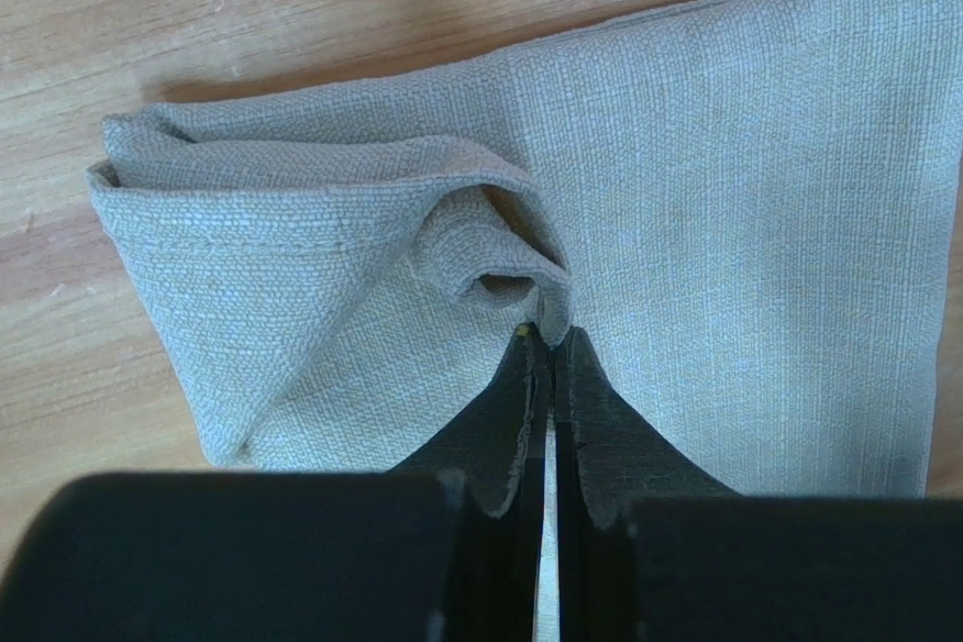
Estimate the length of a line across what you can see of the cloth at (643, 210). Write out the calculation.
Physical size ≈ 17.7 cm
Opposite edges: (92, 191), (951, 222)
Apparent size = sqrt((951 - 92)^2 + (222 - 191)^2) = 860 px
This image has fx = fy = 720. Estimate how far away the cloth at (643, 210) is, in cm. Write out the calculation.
Depth = focal length * physical size / apparent size = 720 * 17.7 / 860 = 14.8 cm
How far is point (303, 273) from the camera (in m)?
0.132
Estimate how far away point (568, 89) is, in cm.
13.6
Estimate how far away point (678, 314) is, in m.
0.167
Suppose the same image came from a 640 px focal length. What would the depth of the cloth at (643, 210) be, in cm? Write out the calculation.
Depth = focal length * physical size / apparent size = 640 * 17.7 / 860 = 13.2 cm
